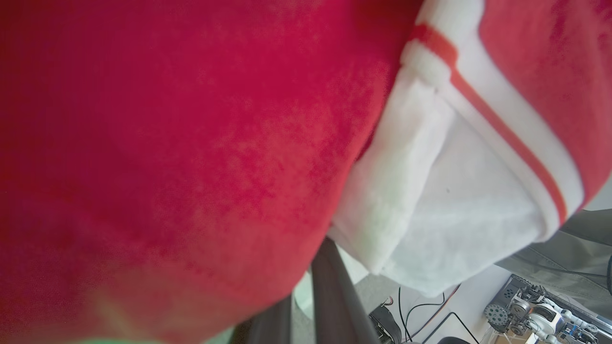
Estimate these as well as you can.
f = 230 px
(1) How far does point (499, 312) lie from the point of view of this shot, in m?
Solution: 1.51
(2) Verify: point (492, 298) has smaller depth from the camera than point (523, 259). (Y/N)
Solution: N
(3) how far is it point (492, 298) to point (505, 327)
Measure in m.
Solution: 0.19
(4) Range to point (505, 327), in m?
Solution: 1.51
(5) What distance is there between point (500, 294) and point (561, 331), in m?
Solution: 0.37
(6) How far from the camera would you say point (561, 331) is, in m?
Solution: 1.38
